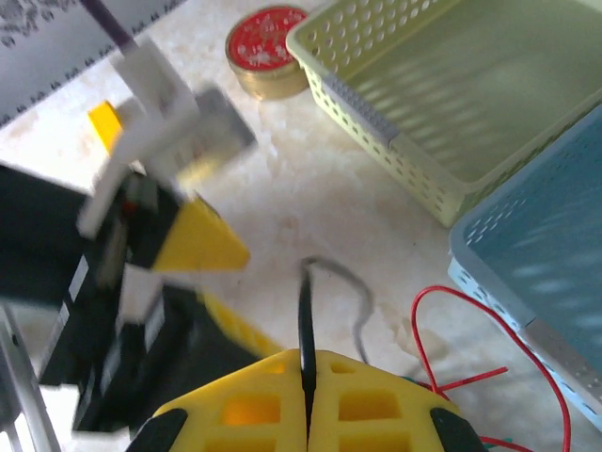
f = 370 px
Can you tell me which is farther away, the point at column 518, row 33 or the point at column 191, row 64? Answer in a sentence.
When the point at column 518, row 33 and the point at column 191, row 64 are compared by camera distance, the farther is the point at column 191, row 64.
Estimate depth: the point at column 156, row 57. Answer in a sentence.
By my estimate, the point at column 156, row 57 is 15.4 cm from the camera.
Where along the depth axis is the point at column 401, row 388, counting from the camera? Answer in a sentence.
The distance from the camera to the point at column 401, row 388 is 7.1 cm.
